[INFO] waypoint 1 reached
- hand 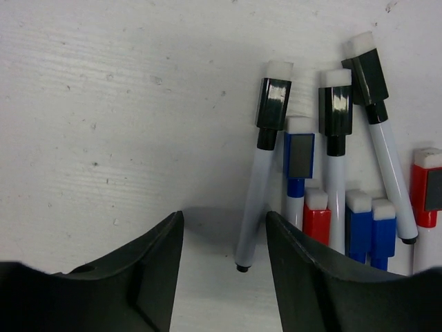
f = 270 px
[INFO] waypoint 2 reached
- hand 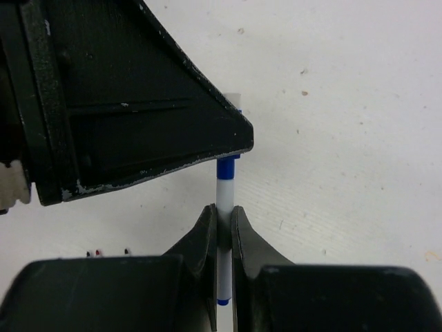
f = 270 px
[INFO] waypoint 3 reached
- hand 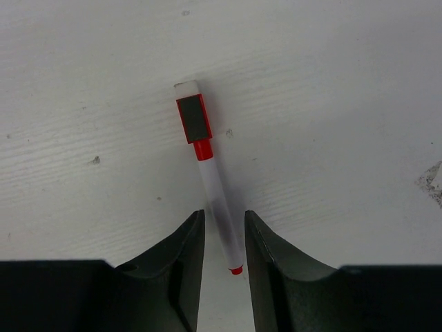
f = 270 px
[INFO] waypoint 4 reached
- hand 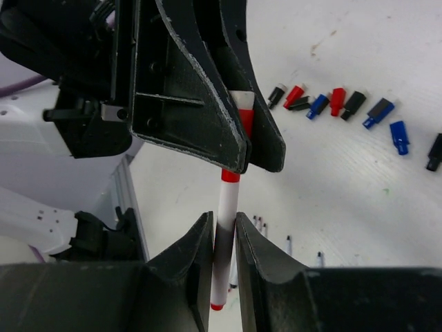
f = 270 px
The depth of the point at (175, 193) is 0.531 m.
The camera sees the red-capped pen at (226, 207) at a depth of 0.125 m.
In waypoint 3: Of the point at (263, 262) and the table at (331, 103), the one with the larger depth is the table at (331, 103).
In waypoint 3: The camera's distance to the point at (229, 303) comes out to 0.174 m.
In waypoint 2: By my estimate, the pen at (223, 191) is 0.136 m from the camera.
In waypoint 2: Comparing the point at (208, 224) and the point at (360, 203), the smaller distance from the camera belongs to the point at (208, 224).
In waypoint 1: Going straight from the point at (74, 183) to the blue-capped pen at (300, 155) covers 0.122 m.
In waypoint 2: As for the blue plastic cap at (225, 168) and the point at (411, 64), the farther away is the point at (411, 64).
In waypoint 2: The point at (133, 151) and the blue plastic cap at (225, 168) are 0.053 m apart.
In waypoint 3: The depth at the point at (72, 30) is 0.136 m.
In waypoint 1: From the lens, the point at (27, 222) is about 0.155 m away.
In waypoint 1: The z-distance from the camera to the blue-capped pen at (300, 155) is 0.131 m.
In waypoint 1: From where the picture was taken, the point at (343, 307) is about 0.052 m away.
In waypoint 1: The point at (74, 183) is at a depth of 0.148 m.
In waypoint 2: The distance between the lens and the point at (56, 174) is 0.065 m.
